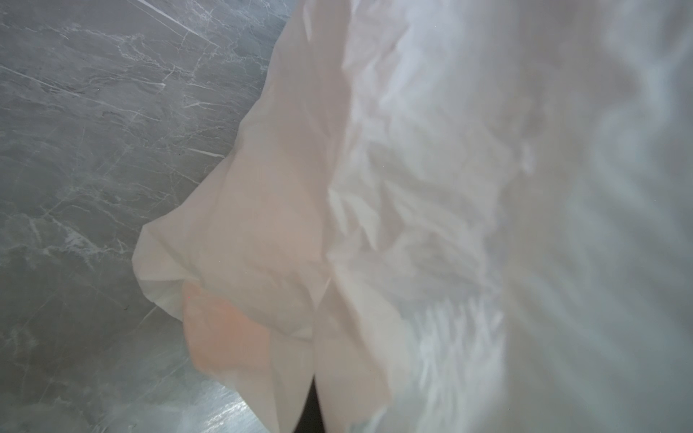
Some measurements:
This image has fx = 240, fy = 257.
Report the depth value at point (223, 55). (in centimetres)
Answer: around 26.4 centimetres
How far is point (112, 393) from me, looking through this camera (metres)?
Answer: around 0.189 metres
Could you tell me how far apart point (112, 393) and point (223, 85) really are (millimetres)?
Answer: around 272 millimetres
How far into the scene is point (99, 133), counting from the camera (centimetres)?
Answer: around 21.8 centimetres
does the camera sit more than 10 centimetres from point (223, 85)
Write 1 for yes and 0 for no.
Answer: 1
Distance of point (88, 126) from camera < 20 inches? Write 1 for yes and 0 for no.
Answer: 1
